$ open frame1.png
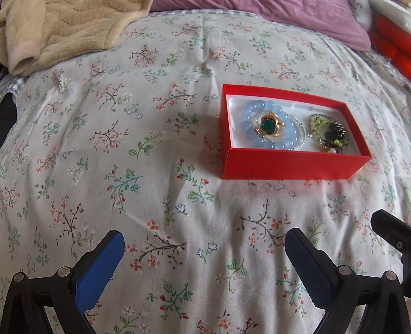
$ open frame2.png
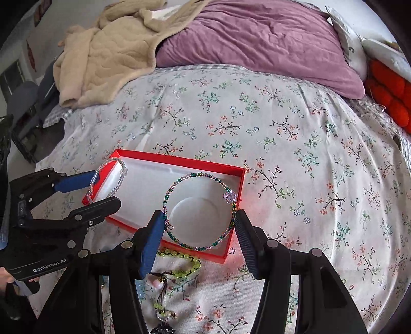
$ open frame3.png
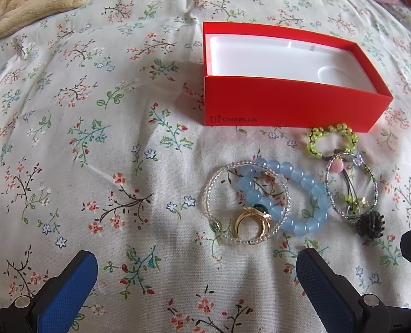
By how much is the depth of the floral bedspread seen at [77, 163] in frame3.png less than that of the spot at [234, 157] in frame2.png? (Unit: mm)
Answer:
47 millimeters.
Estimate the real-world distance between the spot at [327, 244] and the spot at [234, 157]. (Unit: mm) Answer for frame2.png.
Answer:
184 millimeters.
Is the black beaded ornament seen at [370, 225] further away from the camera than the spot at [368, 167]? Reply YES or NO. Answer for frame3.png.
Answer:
NO.
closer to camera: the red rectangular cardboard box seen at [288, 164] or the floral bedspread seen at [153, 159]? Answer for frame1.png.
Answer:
The red rectangular cardboard box.
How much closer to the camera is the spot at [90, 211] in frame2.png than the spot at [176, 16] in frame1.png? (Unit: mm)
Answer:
234 millimeters.
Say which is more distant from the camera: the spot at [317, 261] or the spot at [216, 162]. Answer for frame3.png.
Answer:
The spot at [216, 162].
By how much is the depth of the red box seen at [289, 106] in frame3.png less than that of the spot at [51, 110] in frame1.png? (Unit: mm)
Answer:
97 millimeters.
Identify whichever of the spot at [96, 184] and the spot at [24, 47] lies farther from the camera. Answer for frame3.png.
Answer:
The spot at [24, 47].
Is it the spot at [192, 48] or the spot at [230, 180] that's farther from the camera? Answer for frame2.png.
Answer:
The spot at [192, 48].
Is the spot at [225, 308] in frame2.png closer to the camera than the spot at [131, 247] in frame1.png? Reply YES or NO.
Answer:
YES.
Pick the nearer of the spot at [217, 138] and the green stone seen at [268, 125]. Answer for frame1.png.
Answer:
The green stone seen at [268, 125].
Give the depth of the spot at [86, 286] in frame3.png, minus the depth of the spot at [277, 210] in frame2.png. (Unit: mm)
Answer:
-93 millimeters.
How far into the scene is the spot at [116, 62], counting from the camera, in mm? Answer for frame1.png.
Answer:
303 millimeters.
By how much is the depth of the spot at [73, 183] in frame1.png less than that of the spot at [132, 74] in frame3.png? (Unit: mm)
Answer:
41 millimeters.
